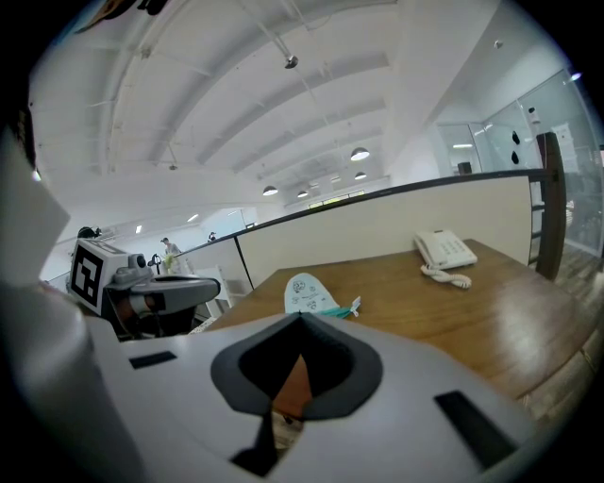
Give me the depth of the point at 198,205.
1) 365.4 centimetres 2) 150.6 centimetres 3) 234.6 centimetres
1

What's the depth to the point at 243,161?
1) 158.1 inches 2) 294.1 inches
1

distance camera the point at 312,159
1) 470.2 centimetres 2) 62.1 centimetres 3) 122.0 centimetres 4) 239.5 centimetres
1

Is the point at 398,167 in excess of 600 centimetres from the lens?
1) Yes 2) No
2

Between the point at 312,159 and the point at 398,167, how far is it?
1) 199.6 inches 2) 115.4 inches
2

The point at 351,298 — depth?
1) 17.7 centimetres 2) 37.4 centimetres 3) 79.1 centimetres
2

